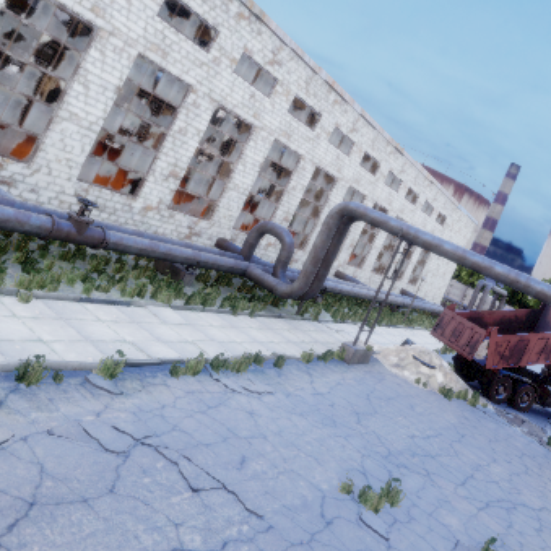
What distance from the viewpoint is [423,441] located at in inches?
566

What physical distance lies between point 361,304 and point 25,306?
23809 mm

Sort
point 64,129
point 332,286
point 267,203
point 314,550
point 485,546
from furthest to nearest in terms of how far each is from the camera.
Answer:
1. point 267,203
2. point 332,286
3. point 64,129
4. point 485,546
5. point 314,550

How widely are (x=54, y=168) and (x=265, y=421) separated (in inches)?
484

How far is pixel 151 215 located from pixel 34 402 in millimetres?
14717

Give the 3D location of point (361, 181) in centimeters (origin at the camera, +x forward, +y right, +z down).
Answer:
(3459, 602, -654)

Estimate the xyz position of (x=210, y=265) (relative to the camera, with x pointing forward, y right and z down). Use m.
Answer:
(19.97, -2.25, -0.50)

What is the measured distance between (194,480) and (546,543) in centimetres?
808

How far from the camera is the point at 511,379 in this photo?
23.5 metres

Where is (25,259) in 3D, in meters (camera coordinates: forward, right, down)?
(14.39, -6.22, -0.56)

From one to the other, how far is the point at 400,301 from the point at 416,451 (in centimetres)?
2429

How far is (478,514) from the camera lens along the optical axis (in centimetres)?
1143

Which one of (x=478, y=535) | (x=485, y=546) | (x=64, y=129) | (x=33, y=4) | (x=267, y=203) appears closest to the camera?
(x=485, y=546)

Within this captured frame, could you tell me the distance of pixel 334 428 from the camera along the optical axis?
1267 cm

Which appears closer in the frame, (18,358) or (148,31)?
(18,358)

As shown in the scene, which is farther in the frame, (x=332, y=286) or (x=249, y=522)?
(x=332, y=286)

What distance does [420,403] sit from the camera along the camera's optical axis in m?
17.8

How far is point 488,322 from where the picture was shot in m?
25.0

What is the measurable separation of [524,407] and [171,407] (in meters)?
18.7

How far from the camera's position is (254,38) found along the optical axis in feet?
72.7

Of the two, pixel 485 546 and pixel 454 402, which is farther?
pixel 454 402

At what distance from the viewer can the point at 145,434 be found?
29.9ft

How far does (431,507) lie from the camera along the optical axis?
10.8 metres
